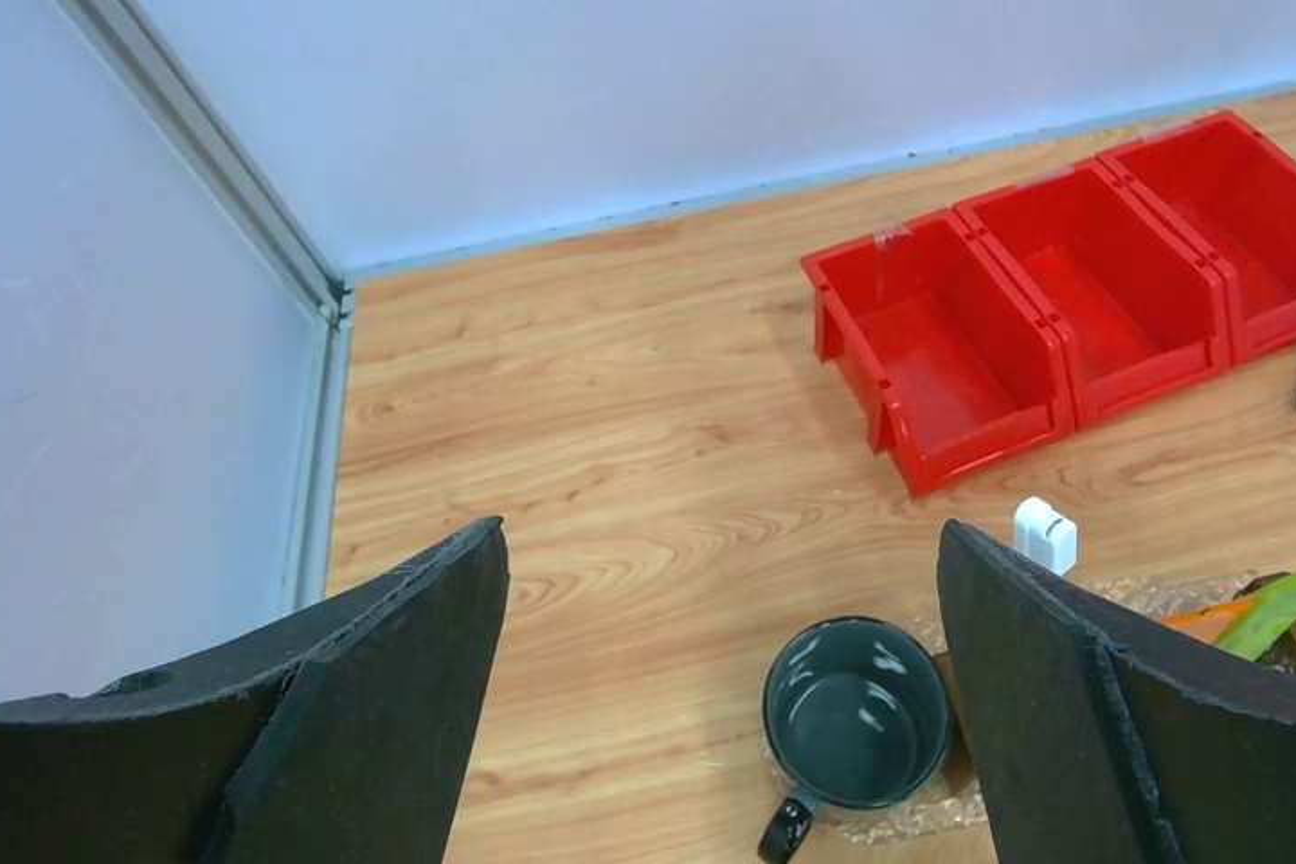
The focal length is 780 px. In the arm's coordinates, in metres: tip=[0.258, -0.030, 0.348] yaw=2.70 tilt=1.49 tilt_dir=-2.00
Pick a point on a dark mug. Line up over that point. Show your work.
Dark mug: pixel (855, 693)
Spot straight below the gripper: (788, 782)
Error right in the picture: about 0.038 m
Error up in the picture: about 0.061 m
Picture right, in the arm's axes = (cos(yaw), sin(yaw)) = (cos(2.70), sin(2.70)) = (-0.904, 0.427)
Picture up, in the arm's axes = (-sin(yaw), cos(yaw)) = (-0.427, -0.904)
Move = error right * picture right + error up * picture up = 0.038 * (-0.904, 0.427) + 0.061 * (-0.427, -0.904) = (-0.060, -0.039) m
Goal = tip + move = (0.258, -0.030) + (-0.060, -0.039) = (0.198, -0.069) m
Length of the move = sqrt((-0.060)^2 + (-0.039)^2) = 0.072 m
Lined up to begin with (within 0.02 m)? 0.072 >= 0.02, so no
